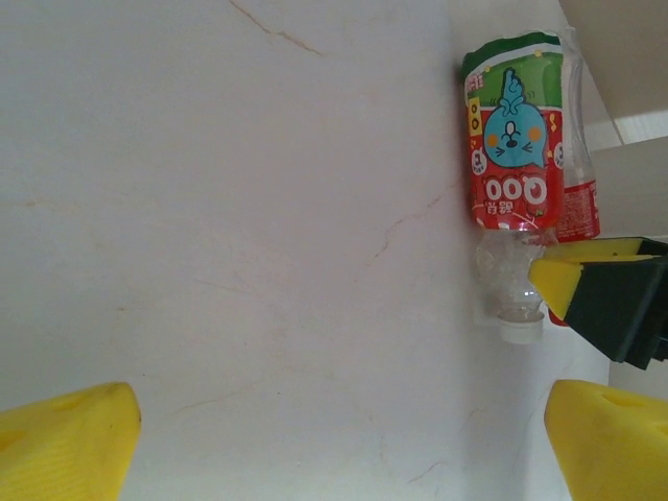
> Do you know how far the fingertips are from the red-labelled bottle at (508, 157)?
8.6 in.
